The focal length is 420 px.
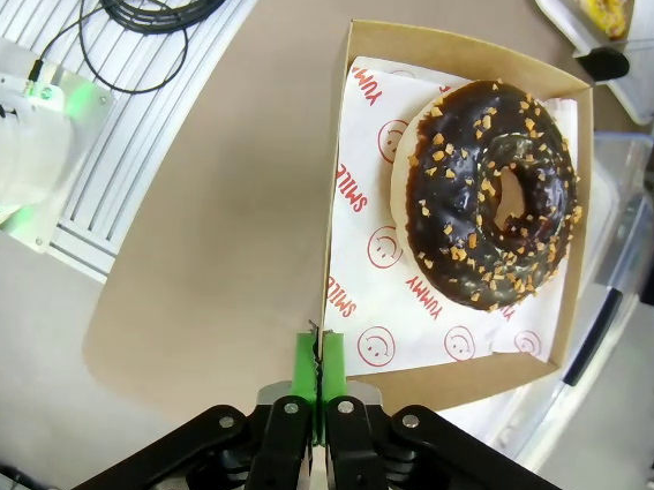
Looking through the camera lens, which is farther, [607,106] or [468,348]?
[607,106]

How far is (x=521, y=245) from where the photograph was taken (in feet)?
0.471

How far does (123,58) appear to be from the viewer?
18.45 inches

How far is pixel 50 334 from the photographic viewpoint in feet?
4.062

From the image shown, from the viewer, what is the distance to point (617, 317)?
13.20 inches

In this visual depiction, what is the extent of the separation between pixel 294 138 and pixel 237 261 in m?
0.137

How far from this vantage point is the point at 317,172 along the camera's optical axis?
420 millimetres

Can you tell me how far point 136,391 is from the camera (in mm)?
420

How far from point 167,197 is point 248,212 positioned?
0.271 ft

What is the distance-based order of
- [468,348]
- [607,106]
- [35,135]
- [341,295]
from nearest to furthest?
[341,295] < [468,348] < [35,135] < [607,106]

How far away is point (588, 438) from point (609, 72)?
7.489ft

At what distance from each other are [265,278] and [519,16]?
448 millimetres

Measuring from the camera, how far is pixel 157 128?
503 mm

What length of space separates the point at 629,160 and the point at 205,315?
19.65 inches

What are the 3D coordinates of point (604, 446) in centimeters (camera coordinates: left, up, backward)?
(-175.3, -125.4, -198.7)

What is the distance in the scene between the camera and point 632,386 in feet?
6.260

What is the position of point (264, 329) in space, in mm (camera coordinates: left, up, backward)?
(67, -91, -440)

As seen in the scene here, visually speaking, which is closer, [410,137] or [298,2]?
[410,137]

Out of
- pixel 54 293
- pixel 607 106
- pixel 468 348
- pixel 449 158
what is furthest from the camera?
pixel 54 293

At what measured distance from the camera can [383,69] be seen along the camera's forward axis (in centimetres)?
14.9

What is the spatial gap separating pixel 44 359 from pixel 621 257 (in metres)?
1.651

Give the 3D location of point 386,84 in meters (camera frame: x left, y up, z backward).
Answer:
(-0.023, 0.061, -0.151)

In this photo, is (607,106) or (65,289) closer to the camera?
(607,106)
